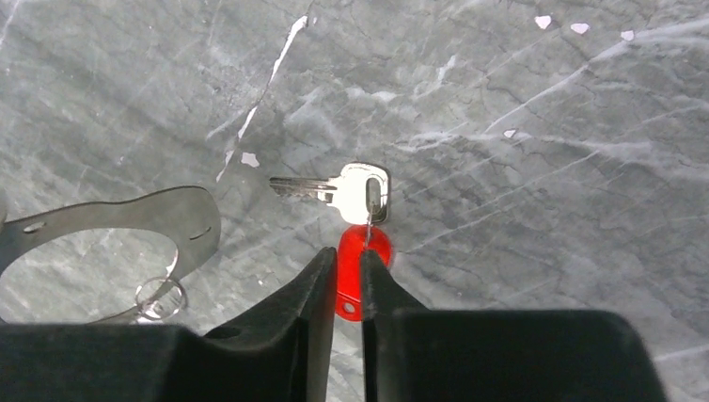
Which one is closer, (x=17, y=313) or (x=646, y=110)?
(x=646, y=110)

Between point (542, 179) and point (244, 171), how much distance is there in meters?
0.120

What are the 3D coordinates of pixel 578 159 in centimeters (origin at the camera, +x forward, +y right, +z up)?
(13.3, 7.4, 1.4)

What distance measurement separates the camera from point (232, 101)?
17.1 centimetres

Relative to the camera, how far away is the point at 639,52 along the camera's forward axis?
118 millimetres

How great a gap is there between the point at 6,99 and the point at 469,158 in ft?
0.783

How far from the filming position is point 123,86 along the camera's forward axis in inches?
7.41

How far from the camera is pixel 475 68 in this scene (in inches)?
5.32

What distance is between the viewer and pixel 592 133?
129mm

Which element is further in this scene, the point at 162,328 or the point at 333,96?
the point at 333,96

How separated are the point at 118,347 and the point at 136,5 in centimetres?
18.3

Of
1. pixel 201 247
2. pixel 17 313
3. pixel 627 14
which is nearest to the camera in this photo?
pixel 627 14

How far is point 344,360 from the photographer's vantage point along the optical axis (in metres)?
0.195

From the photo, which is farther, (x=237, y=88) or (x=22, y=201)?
(x=22, y=201)

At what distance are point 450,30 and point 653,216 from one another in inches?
3.55

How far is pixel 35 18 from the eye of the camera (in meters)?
0.193

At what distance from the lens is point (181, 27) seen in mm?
168

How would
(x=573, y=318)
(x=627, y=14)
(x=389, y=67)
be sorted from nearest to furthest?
(x=573, y=318) → (x=627, y=14) → (x=389, y=67)

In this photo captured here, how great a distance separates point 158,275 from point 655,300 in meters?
0.226

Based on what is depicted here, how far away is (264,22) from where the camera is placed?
15.5 centimetres

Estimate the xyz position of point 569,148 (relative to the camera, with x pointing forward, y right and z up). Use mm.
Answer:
(133, 71, 17)

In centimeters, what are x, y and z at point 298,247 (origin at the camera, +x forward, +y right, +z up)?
(18.3, -2.5, -2.1)
